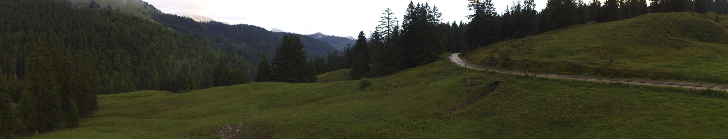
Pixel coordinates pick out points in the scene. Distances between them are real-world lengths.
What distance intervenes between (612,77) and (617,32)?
1353 inches

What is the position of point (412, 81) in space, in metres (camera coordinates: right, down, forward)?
(5.00, 1.41, 66.23)

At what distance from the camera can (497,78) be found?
53776mm

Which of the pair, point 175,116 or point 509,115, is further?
point 175,116

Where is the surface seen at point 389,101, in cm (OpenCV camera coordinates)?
(186, 308, 5235)

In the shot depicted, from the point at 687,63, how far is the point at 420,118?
30677 mm

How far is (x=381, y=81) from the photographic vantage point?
68.3 metres

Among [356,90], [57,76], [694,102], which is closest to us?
[694,102]

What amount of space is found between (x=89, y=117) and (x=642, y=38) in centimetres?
7322

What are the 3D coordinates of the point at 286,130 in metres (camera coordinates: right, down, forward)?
(-6.83, 5.10, 43.51)

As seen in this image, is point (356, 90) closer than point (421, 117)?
No

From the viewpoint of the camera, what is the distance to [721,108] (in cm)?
3913

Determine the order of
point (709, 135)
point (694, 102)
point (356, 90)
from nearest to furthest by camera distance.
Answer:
point (709, 135)
point (694, 102)
point (356, 90)

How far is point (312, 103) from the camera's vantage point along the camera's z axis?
56.4 meters

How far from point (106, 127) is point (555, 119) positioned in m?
38.4

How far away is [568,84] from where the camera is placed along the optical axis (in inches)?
1976

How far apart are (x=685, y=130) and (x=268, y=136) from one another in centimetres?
2753

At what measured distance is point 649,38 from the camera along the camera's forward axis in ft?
263

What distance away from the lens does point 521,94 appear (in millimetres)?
47674

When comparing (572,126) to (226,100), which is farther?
(226,100)

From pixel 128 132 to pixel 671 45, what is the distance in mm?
66382

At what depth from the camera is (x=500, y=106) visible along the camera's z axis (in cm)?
4554

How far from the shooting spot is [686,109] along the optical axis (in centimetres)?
3969
